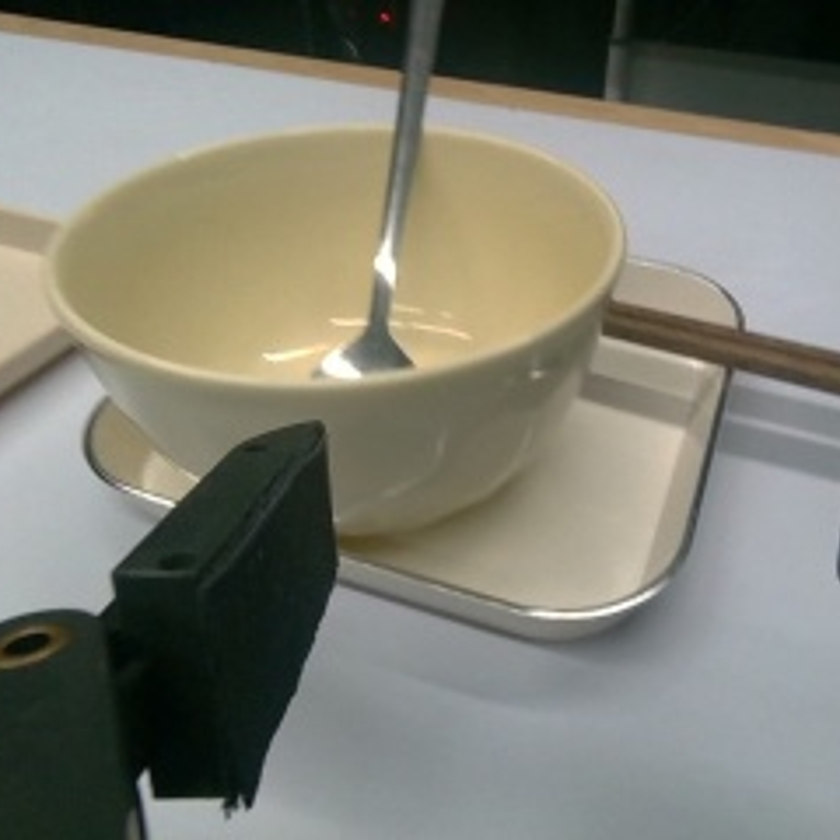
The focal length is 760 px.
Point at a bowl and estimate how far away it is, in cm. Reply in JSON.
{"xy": [208, 264], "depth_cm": 19.9}
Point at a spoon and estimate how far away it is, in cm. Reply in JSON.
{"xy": [369, 355], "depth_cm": 19.2}
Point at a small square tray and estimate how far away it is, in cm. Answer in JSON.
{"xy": [561, 554], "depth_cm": 18.2}
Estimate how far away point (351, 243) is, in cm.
22.0
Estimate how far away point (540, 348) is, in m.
0.137
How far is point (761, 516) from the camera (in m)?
0.198
